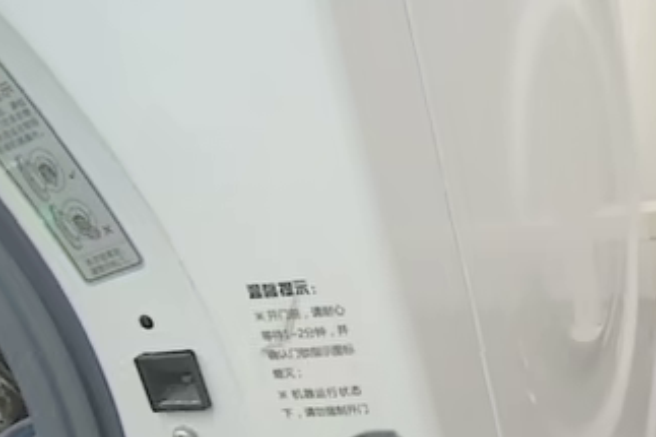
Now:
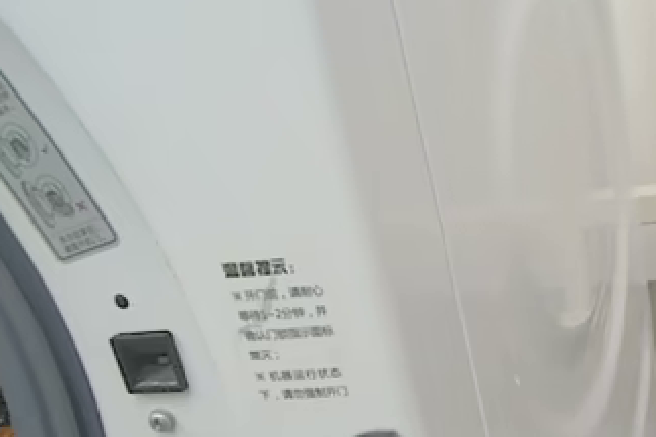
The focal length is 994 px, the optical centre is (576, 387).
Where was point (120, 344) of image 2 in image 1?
[144, 363]
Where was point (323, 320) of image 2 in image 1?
[344, 338]
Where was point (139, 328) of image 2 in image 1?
[162, 347]
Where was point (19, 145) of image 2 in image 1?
[47, 170]
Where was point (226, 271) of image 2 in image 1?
[250, 292]
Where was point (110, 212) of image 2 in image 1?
[136, 235]
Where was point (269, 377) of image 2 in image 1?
[291, 395]
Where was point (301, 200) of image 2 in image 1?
[322, 221]
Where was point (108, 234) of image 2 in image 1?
[134, 257]
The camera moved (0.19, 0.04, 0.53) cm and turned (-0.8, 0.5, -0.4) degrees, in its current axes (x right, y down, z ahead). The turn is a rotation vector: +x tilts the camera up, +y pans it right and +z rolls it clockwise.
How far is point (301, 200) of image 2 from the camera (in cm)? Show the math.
Match in image 1: (322, 221)
Lens distortion: small
With the camera's turn undone = (322, 221) rotated by (0.8, -0.5, 0.4) degrees = (313, 204)
Disparity in x = 313 - 301 = 12 px
Pixels from centre = 313 - 576 = -263 px
Depth = (focal length × move right - pixels from centre × move ahead) / disparity = (994 × 0.19 - (-263) × 0.53) / 12 = (188.86 - (-139.39)) / 12 = 328.25 / 12 = 27.4 cm
